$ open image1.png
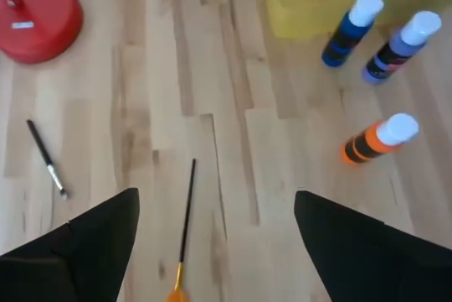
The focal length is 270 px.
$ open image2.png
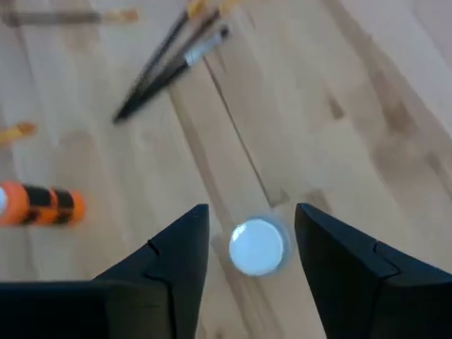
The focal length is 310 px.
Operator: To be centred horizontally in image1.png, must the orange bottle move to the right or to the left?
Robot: left
